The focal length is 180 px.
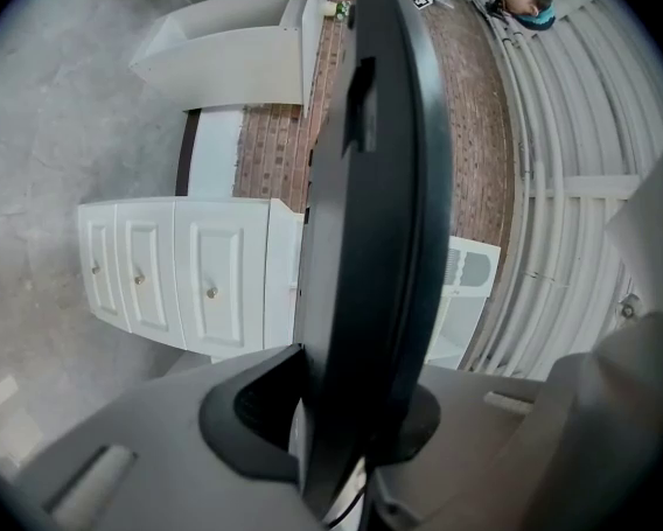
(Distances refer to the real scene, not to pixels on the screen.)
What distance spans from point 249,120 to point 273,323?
3.606 feet

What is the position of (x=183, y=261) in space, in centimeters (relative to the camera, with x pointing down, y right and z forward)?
(-0.6, -32.1, 31.0)

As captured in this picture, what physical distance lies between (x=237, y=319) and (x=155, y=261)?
24.4 centimetres

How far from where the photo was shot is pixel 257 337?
0.364 m

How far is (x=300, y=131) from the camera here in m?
0.834

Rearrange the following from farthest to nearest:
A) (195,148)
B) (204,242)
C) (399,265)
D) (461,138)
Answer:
(461,138)
(195,148)
(204,242)
(399,265)

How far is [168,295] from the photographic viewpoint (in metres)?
0.321

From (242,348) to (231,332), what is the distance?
1.92 inches

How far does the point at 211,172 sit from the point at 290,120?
535mm

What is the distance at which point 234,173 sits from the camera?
827mm

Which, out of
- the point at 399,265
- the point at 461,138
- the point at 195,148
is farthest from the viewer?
the point at 461,138

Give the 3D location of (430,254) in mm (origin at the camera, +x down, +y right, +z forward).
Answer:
(-3, 28, 47)

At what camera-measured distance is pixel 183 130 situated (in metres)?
0.671

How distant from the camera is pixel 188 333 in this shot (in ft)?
1.137

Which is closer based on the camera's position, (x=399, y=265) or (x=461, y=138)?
(x=399, y=265)

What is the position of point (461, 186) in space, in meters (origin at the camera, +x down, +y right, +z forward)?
(-0.551, 0.926, 1.027)

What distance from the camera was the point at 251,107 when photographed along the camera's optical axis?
0.743 m

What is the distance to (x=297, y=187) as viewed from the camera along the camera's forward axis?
0.913 m

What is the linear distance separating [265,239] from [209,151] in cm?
92.8

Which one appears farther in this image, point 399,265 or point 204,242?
point 204,242

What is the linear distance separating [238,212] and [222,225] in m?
0.043

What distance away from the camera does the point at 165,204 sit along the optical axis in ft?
0.919

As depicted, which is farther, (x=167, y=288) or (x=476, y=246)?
(x=476, y=246)
